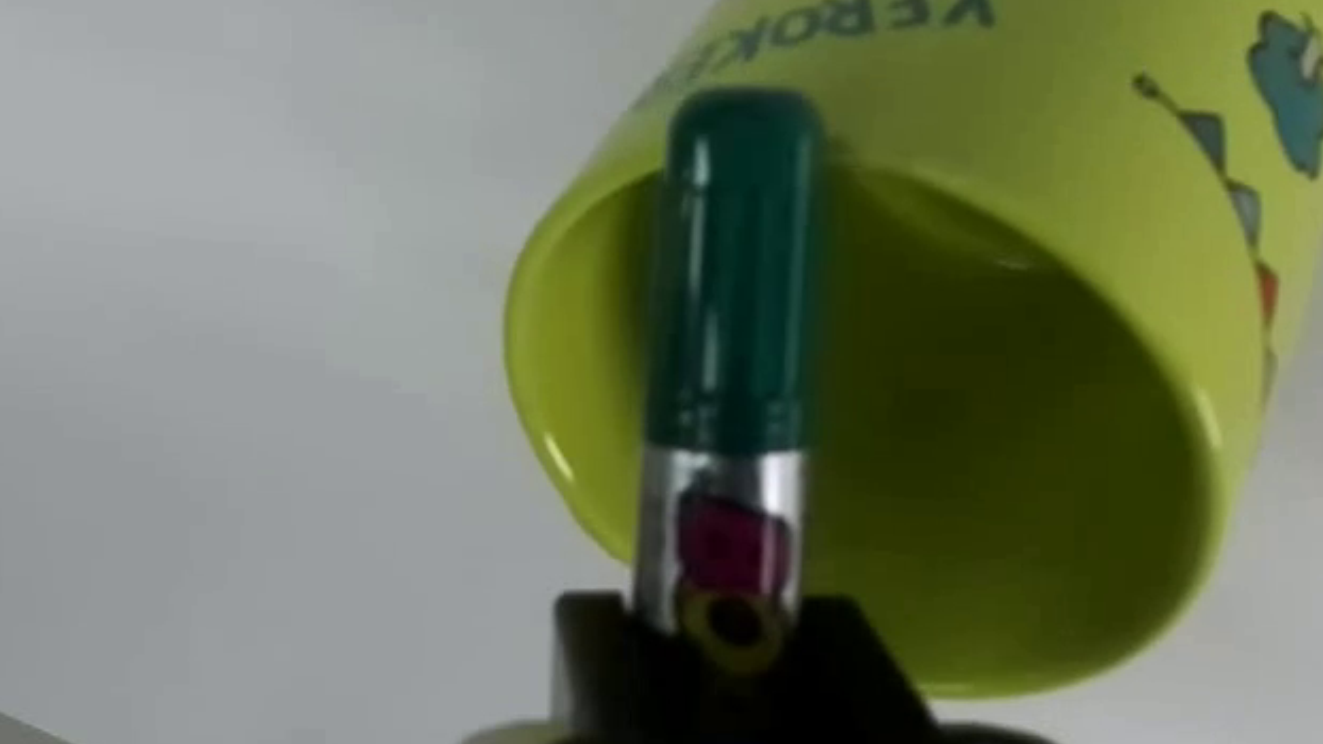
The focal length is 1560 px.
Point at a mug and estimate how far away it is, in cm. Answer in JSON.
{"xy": [1056, 5], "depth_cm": 17.2}
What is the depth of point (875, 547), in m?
0.208
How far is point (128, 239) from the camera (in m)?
0.400
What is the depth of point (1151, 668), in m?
0.319
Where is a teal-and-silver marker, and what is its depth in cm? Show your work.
Location: (734, 281)
Edge pixels: (641, 500), (802, 508)
Apparent span = √((802 - 641)² + (508 - 500)²) = 161 px
Actual span ≈ 1.6 cm
Depth = focal length · actual span / apparent span = 1560 · 1.6 / 161 = 15.5 cm
